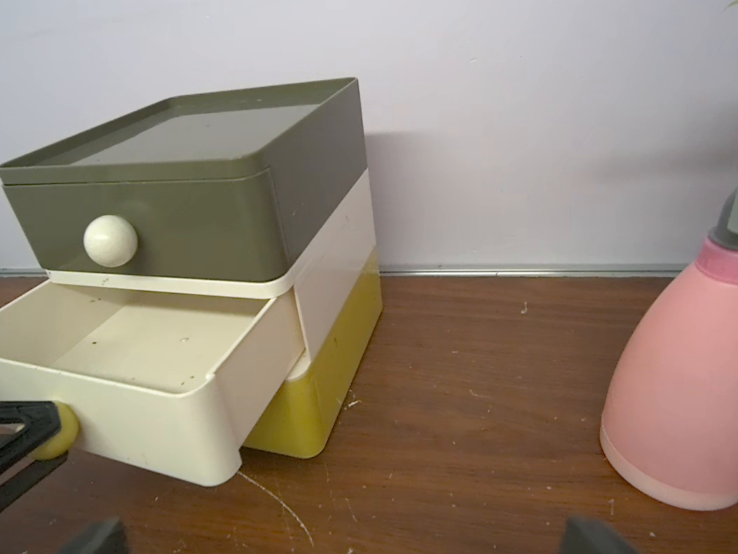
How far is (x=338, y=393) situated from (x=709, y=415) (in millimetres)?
233

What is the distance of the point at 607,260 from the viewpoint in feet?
1.735

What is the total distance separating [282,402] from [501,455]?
15.9 cm

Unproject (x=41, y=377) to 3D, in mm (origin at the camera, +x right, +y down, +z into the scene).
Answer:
(-182, 52, 243)

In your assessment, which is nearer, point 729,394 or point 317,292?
point 729,394

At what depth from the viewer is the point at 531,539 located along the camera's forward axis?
29.3cm

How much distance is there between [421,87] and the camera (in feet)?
1.561

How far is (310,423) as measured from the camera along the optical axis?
1.097ft

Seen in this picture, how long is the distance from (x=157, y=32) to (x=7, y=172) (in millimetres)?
281

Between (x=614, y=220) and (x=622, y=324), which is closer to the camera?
(x=622, y=324)

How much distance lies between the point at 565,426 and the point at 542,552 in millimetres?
99

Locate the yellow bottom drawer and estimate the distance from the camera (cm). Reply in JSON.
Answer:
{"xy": [322, 397], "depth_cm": 34.4}

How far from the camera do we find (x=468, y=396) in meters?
0.395

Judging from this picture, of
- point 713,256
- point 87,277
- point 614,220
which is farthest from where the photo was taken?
point 614,220

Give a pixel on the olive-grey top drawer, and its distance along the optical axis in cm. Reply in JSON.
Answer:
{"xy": [183, 221], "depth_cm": 26.5}

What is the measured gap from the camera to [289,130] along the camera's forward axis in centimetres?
27.6

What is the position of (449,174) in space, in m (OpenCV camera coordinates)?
(0.083, -0.101, 0.512)

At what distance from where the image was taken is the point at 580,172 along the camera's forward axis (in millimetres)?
490

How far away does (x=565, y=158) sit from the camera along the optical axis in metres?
0.487
